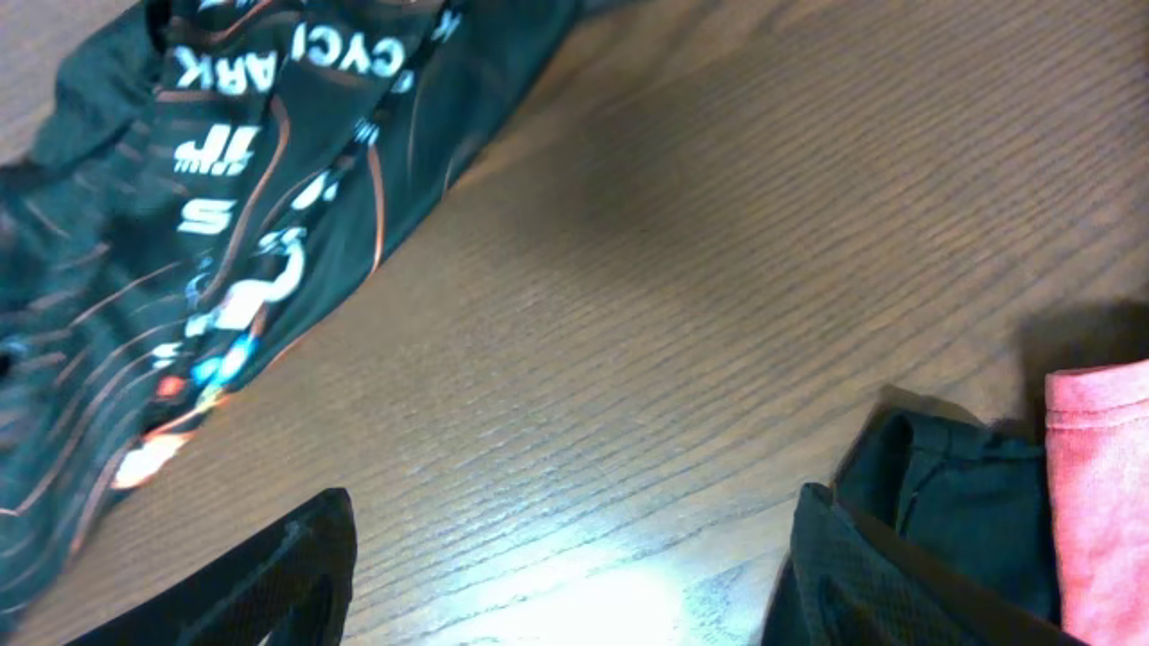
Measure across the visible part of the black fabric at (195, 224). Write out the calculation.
Physical span ~ 15.1 cm
Edge pixels: (57, 84), (302, 332)
Apparent span = sqrt((302 - 57)**2 + (332 - 84)**2) = 349 px
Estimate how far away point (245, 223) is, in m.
0.228
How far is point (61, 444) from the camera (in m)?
0.236
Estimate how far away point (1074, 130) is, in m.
0.214
